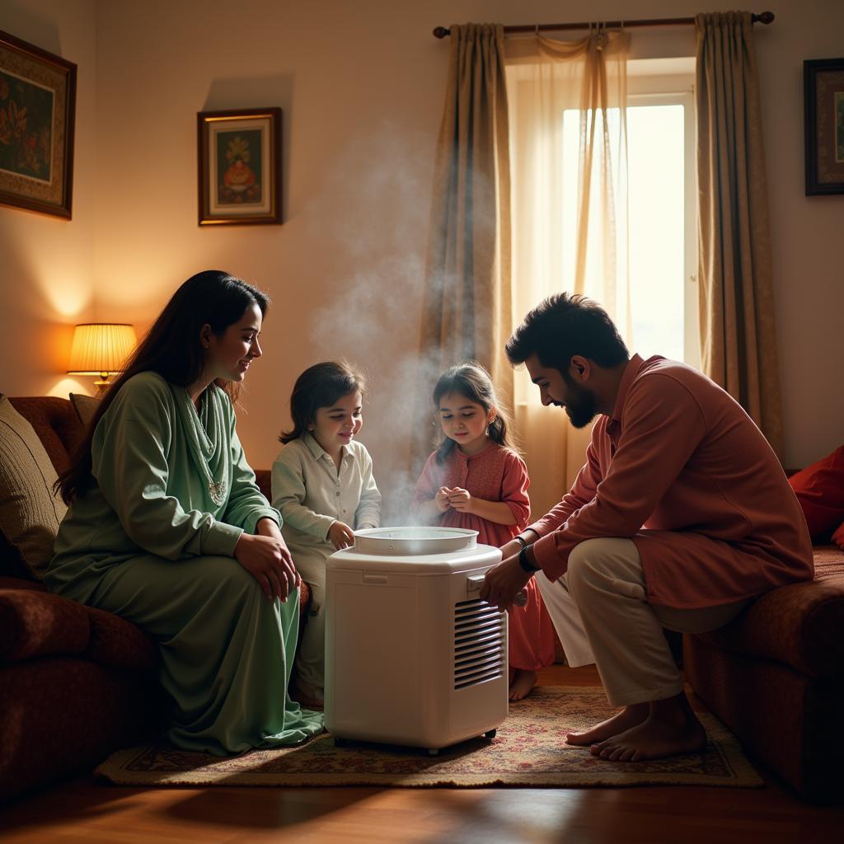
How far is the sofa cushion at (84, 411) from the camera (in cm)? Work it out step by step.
Edges: (84, 394), (84, 425)
Physical size ≈ 9.2 cm
Apparent size = 425 - 394 = 31 px
Focal length ≈ 980 px
Depth = focal length * physical size / apparent size = 980 * 9.2 / 31 = 290.8 cm
